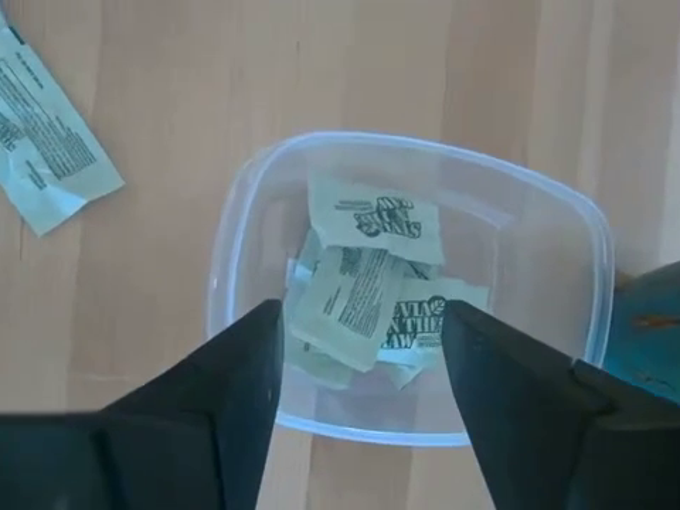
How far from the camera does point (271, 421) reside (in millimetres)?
101

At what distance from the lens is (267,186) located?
179 millimetres

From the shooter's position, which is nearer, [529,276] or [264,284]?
[264,284]

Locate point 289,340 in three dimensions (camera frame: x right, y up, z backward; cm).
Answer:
(-2.0, -3.3, -17.9)

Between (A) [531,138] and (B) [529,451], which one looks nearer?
(B) [529,451]

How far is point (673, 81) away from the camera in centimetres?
26.0

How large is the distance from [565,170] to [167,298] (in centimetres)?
19.6

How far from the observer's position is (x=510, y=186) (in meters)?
0.222

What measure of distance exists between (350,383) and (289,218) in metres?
0.071

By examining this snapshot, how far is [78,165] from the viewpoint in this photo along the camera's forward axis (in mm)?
154

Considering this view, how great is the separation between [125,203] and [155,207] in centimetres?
1.0

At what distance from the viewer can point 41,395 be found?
15.3cm

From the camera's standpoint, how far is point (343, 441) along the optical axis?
0.194 metres

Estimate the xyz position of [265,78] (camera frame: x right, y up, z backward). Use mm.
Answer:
(-29, 69, -178)

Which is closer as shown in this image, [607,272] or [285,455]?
[285,455]

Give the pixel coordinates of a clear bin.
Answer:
(272,184)

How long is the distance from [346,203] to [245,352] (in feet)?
0.349

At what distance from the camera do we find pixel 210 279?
0.566ft
